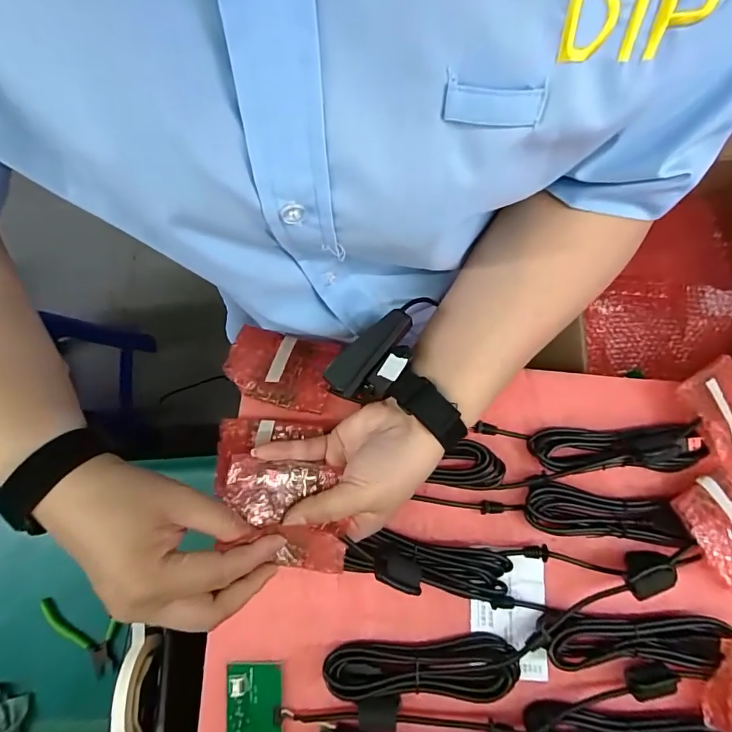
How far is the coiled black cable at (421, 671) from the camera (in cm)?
33.4
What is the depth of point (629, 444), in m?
0.344
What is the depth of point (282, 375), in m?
0.393
